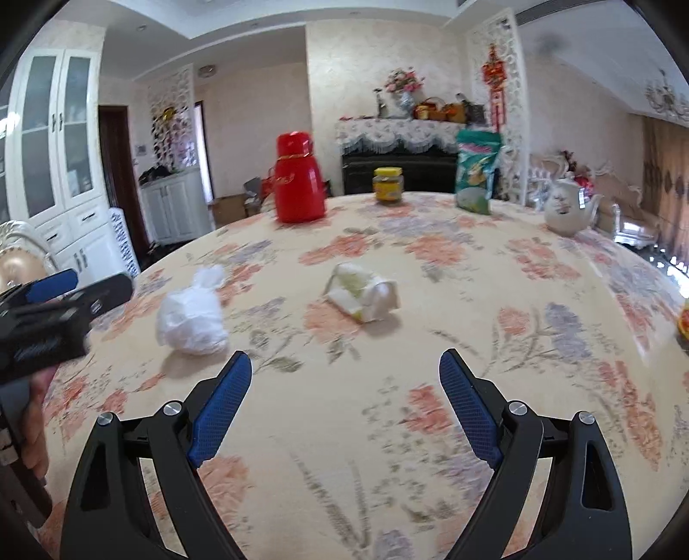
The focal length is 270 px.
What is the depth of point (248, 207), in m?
3.744
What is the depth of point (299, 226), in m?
0.621
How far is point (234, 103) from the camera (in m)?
3.125
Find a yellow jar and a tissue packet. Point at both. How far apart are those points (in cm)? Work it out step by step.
Yellow jar: pixel (388, 182), depth ≈ 72.5 cm
Tissue packet: pixel (360, 292), depth ≈ 28.9 cm
Offset in the image plane ≈ 32.5 cm
Depth offset = 72.5 − 28.9 = 43.6 cm
Distance = √(offset in the image plane² + depth offset²) = √(32.5² + 43.6²) = 54.4 cm
